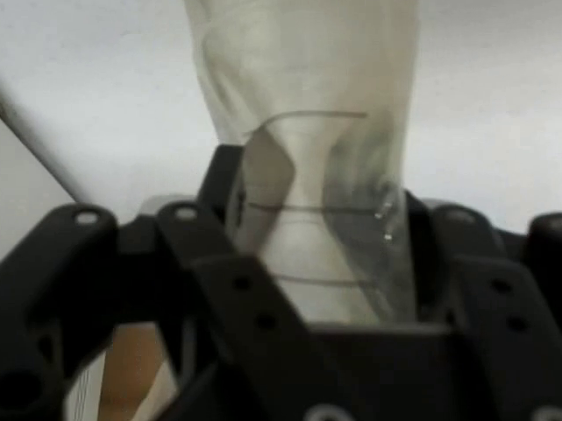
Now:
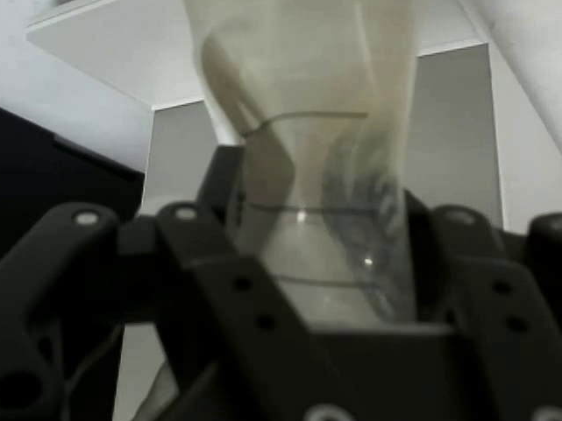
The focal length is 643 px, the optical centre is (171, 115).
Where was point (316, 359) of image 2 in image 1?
on the gripper
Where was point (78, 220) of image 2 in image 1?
on the gripper
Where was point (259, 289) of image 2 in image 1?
on the gripper
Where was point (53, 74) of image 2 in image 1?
out of view
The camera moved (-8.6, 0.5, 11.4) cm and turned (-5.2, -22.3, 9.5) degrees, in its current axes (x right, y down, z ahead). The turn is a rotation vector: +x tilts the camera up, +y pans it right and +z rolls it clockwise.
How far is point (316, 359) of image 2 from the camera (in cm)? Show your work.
Match in image 1: it moves with the camera, so can't triangulate
Depth by eye ~ 7.8 cm
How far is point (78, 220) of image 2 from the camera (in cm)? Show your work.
Match in image 1: it moves with the camera, so can't triangulate
Depth by eye ~ 12.5 cm
